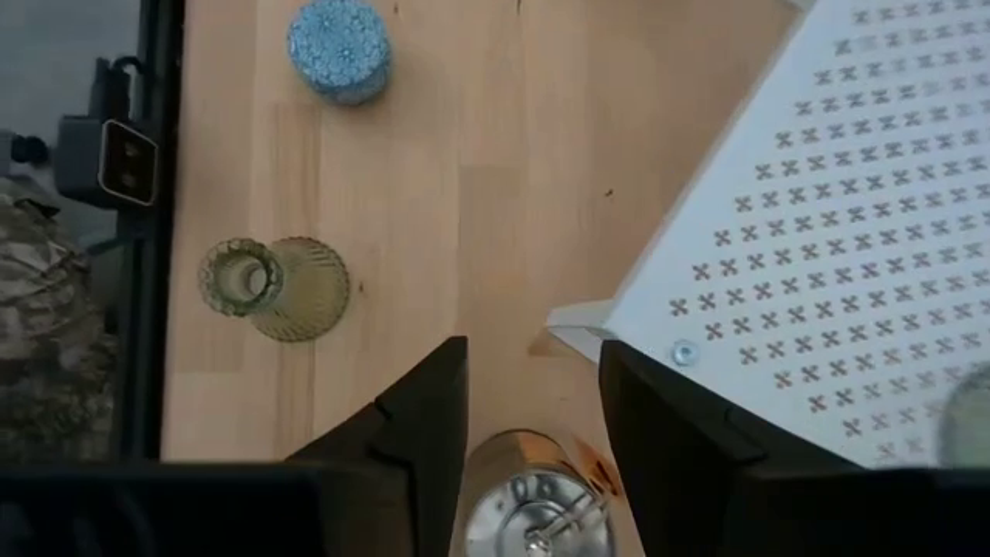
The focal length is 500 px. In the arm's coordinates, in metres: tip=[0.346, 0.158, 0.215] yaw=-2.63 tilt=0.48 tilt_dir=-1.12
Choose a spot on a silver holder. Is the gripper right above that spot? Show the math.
Silver holder: at (534, 498)
Going straight down, the gripper lands at: (497, 346)
Error right in the picture ≈ 0.014 m
Error up in the picture ≈ -0.072 m
Picture right, in the arm's axes = (cos(yaw), sin(yaw)) = (cos(-2.63), sin(-2.63)) = (-0.872, -0.490)
Picture up, in the arm's axes = (-sin(yaw), cos(yaw)) = (0.490, -0.872)
Move = error right × picture right + error up × picture up = 0.014 × (-0.872, -0.490) + (-0.072) × (0.490, -0.872) = (-0.047, 0.056) m
Target = tip + move = (0.346, 0.158) + (-0.047, 0.056) = (0.299, 0.214) m
Distance to move = √((-0.047)² + 0.056²) = 0.073 m
Lined up (within 0.02 m)? 0.073 ≥ 0.02, so no
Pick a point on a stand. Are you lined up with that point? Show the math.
Stand: at (836, 232)
Going straight down, the gripper lands at: (497, 346)
Error right in the picture ≈ 0.125 m
Error up in the picture ≈ 0.045 m
Picture right, in the arm's axes = (cos(yaw), sin(yaw)) = (cos(-2.63), sin(-2.63)) = (-0.872, -0.490)
Picture up, in the arm's axes = (-sin(yaw), cos(yaw)) = (0.490, -0.872)
Move = error right × picture right + error up × picture up = 0.125 × (-0.872, -0.490) + 0.045 × (0.490, -0.872) = (-0.087, -0.100) m
Target = tip + move = (0.346, 0.158) + (-0.087, -0.100) = (0.259, 0.058) m
Distance to move = √((-0.087)² + (-0.100)²) = 0.133 m
Lined up (within 0.02 m)? 0.133 ≥ 0.02, so no
